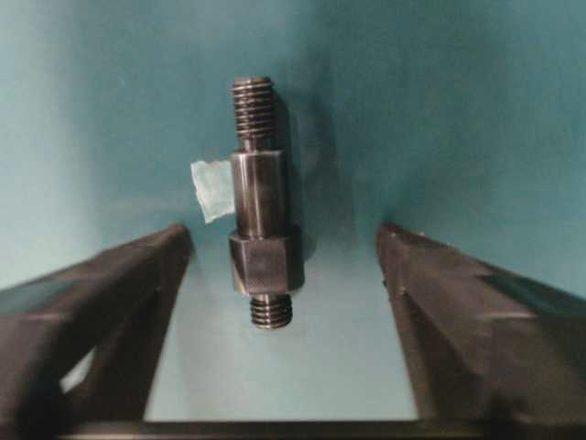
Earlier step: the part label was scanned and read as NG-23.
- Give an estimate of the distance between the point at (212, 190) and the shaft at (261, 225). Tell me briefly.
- About 20 millimeters.
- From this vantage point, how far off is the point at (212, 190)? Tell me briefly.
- Around 158 millimeters.
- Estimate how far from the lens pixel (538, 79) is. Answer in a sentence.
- I'd estimate 149 millimeters.
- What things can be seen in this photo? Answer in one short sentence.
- A dark metal threaded part, pale scraps, a blue-green surface and two dark blurry gripper fingers are in view.
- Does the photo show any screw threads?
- Yes, it does.
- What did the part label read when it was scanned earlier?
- It read NG-23.
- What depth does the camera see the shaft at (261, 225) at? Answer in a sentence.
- It's about 146 millimeters away.
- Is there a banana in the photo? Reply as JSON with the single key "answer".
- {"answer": "no"}
